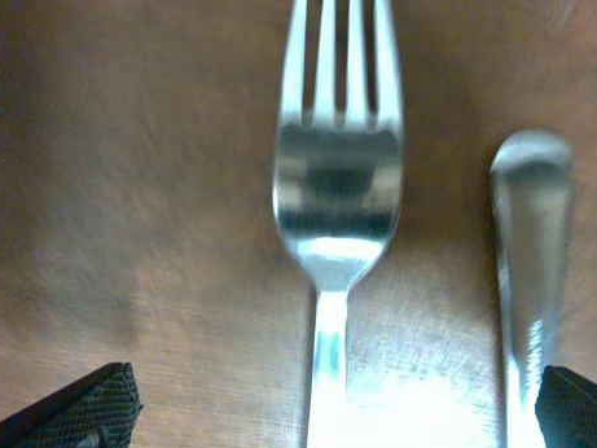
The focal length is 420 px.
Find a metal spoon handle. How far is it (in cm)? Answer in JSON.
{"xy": [531, 166], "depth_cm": 10.4}
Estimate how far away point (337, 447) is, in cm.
11.7
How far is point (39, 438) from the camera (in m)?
0.07
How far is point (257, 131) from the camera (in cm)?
10.0
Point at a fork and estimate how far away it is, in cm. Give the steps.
Pixel: (338, 150)
Edge pixels: (279, 230), (393, 234)
Apparent span = √((393 − 279)² + (234 − 230)²) = 114 px
True span ≈ 2.8 cm
Depth = focal length × true span ÷ apparent span = 420 × 2.8 ÷ 114 = 10.3 cm
